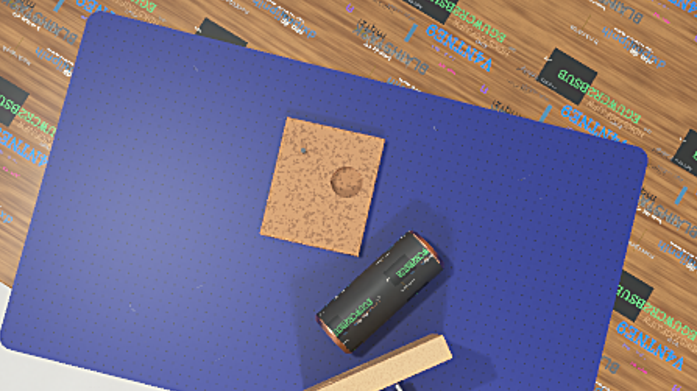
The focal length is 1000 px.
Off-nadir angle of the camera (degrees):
7°
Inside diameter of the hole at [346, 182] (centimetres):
3.3 cm
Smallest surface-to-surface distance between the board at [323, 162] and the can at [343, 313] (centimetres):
1.8 cm
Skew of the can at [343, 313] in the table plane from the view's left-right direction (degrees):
42°
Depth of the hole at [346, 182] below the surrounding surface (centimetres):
1.2 cm
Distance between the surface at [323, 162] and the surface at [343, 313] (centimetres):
16.2 cm
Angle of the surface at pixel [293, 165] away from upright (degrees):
90°
